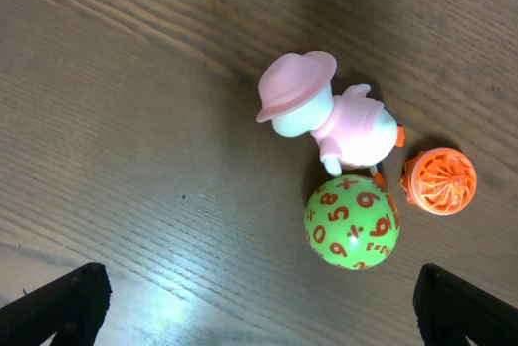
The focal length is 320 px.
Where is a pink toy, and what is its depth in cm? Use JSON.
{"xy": [357, 133], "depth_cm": 22.2}
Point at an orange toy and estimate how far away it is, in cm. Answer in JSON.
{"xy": [438, 181], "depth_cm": 24.4}
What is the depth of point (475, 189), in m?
0.247
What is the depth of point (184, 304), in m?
0.261
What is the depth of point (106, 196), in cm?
25.6
